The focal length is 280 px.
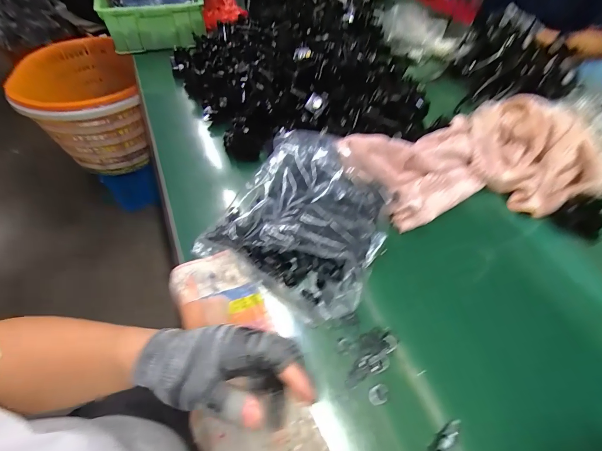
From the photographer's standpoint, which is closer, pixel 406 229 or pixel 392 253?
pixel 406 229

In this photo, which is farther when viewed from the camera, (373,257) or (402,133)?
(402,133)

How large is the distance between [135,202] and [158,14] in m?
0.82

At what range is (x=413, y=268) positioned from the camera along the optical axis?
0.87m

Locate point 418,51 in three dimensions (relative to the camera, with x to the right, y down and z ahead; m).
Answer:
(0.354, -0.523, 0.844)

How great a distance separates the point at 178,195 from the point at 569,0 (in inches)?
53.52

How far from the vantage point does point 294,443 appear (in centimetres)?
31.1

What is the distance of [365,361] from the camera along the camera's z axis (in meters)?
0.36

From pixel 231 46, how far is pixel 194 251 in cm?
62.5

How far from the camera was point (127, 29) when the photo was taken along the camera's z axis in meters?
0.81

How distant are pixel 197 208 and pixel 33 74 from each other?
2.442 feet

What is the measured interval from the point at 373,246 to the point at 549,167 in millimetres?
396

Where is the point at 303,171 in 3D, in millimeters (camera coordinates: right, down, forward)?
(3, -87, 454)

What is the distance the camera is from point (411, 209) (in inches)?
18.72

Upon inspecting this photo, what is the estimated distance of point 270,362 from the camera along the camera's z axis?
9.43 inches

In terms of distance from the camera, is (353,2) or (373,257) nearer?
(373,257)

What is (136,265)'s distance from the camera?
1465mm

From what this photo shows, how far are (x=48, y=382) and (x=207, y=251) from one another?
224 millimetres

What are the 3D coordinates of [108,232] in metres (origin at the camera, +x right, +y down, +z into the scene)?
(-1.007, 0.038, 1.469)

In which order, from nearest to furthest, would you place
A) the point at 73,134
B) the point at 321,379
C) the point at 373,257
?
the point at 321,379, the point at 373,257, the point at 73,134

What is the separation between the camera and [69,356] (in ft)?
0.94

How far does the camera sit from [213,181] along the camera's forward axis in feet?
3.43

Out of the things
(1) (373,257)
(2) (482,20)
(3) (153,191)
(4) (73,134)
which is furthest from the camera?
(3) (153,191)
